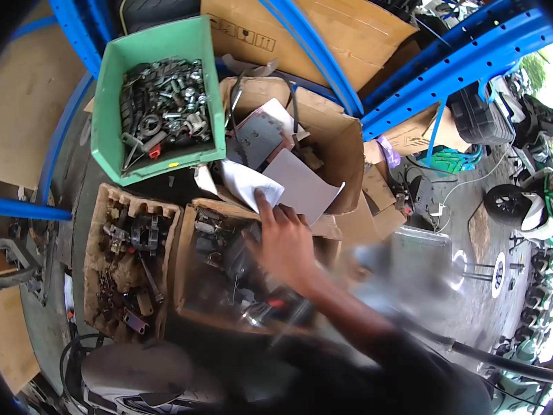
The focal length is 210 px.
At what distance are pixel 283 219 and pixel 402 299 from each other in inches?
27.56

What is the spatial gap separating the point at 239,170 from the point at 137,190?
336 mm

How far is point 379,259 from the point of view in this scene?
66.7 centimetres

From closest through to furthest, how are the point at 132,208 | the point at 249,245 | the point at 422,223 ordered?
the point at 249,245 → the point at 132,208 → the point at 422,223

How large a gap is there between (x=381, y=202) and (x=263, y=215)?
0.383m

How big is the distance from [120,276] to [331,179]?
57.8 centimetres

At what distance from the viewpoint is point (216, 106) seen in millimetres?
249

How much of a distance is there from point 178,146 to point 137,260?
31.3 centimetres

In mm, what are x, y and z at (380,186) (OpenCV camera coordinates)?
(291, -61, 546)

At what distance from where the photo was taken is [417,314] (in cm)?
70.7

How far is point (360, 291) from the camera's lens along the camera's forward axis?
66.6cm

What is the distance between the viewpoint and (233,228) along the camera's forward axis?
0.547m

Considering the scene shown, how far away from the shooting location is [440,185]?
78.5cm

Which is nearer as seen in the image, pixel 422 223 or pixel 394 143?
pixel 394 143

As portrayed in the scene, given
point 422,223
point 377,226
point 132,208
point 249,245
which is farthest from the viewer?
point 422,223

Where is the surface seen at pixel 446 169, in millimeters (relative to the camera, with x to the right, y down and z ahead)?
(736, -177, 695)

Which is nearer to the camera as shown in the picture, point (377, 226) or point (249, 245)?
point (249, 245)

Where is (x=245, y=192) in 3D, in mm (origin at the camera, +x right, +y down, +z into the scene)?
(-53, -27, 363)

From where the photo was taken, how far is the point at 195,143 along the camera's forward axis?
1.137 feet

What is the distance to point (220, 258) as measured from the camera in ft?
1.655

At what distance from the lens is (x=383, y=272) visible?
67.2cm

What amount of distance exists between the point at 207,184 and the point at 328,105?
0.983ft

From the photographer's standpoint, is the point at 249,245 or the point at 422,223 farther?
the point at 422,223
